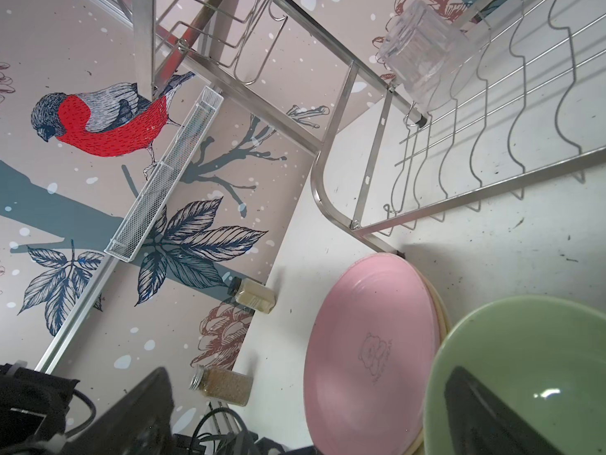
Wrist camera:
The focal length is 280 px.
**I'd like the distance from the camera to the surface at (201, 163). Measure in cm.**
80.4cm

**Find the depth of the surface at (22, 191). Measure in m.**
0.633m

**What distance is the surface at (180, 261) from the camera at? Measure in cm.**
75.4cm

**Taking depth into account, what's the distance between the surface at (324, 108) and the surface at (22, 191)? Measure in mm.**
752mm

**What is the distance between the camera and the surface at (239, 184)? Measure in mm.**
844mm

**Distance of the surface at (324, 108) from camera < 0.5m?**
no

